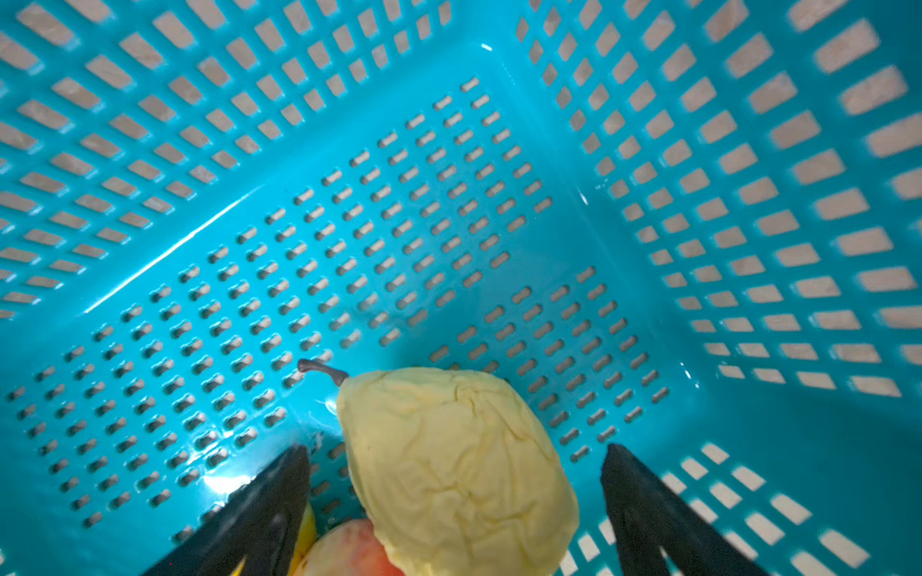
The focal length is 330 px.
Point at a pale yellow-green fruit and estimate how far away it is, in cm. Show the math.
Location: (456, 471)
Edge pixels: (349, 472), (563, 472)
Span in pixels = 563 - 349 = 214 px
Actual span ≈ 6.6 cm
Depth = focal length × actual span / span in pixels = 330 × 6.6 / 214 = 10.2 cm
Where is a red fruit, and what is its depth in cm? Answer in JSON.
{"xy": [347, 553], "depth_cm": 11.5}
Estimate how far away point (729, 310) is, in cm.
12.3
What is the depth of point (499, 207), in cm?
15.5
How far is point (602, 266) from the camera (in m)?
0.153
